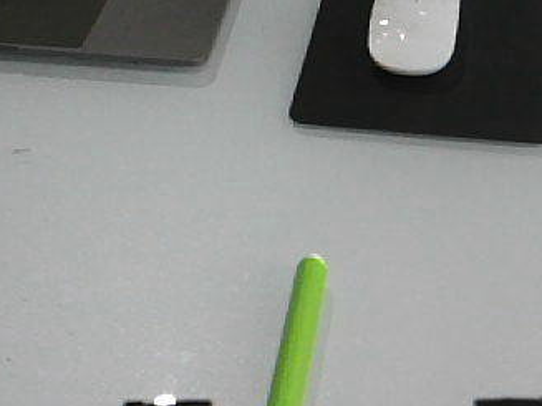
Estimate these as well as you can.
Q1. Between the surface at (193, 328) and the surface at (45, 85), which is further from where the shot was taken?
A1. the surface at (45, 85)

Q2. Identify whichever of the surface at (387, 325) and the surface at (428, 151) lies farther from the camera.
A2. the surface at (428, 151)

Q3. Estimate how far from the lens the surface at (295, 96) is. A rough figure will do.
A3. 528 mm

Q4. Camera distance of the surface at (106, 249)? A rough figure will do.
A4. 444 mm

